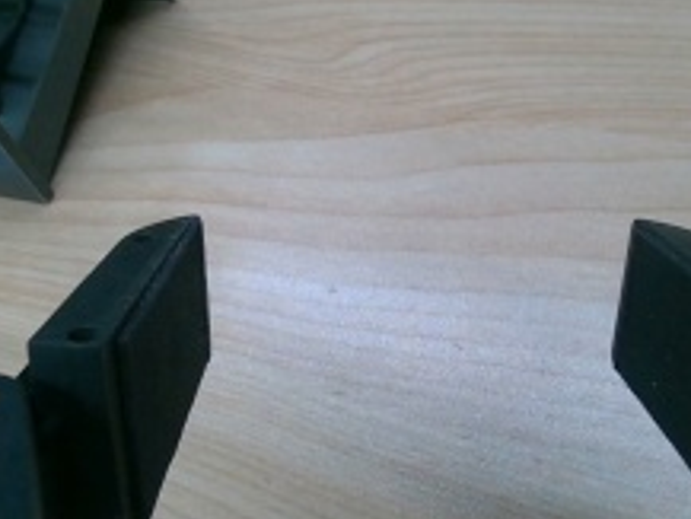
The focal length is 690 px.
Compared with pixel (399, 179), is pixel (205, 482) farther from the camera? Yes or no?
No.
What's the depth of pixel (584, 431) in this frame? Roughly is fine.
14 centimetres.
quick check: pixel (278, 33) or pixel (511, 345) closer to cam?
Pixel (511, 345).
Could you estimate how far pixel (571, 46) is from the camera? Roughly is fine.
20 centimetres.
What distance separates pixel (49, 211) from the camera? Roughly is fine.
20 centimetres.
Next, the distance between pixel (278, 33) and pixel (205, 482). Roughly is fine.
14 centimetres.
